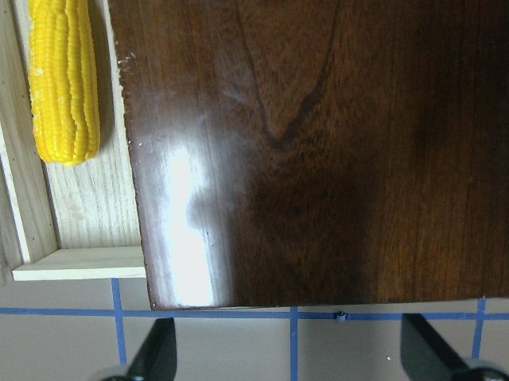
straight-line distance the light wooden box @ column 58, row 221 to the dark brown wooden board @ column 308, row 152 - 26.2 centimeters.
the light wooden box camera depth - 35.9 centimeters.
